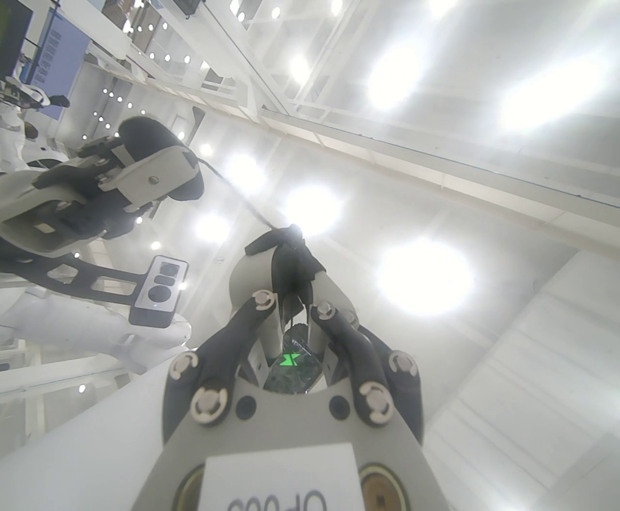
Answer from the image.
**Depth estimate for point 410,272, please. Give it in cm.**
206 centimetres

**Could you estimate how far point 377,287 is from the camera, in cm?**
236 centimetres

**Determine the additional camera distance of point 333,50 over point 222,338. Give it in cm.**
300 centimetres

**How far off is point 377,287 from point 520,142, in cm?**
173 centimetres

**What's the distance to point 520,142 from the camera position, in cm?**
181 centimetres

